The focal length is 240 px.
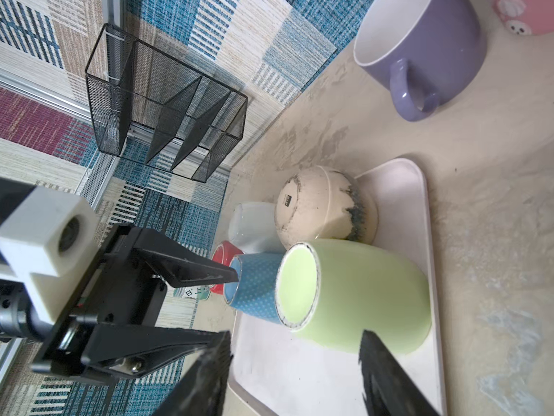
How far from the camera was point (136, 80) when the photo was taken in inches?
25.22

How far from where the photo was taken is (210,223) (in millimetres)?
962

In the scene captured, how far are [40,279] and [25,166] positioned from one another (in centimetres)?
82.8

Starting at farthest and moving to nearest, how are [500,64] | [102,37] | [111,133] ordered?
[111,133], [102,37], [500,64]

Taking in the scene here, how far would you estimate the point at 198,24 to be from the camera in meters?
0.516

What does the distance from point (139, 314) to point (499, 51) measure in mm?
370

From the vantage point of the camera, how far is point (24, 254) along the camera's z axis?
13.1cm

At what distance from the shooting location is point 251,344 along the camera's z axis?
41.9 centimetres

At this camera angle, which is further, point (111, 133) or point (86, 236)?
point (111, 133)

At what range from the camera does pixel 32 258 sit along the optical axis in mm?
133

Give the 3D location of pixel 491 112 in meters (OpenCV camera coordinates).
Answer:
(0.179, -0.074, 0.189)

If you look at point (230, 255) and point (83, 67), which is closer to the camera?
point (230, 255)

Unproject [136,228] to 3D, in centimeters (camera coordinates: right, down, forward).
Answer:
(-11.9, 1.6, 22.0)

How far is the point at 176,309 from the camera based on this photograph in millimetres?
844

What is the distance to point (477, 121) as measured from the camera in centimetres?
19.7

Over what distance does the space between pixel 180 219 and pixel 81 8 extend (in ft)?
1.877

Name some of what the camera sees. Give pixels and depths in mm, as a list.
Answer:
- light green mug (358, 292): 167 mm

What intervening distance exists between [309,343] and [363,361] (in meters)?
0.234
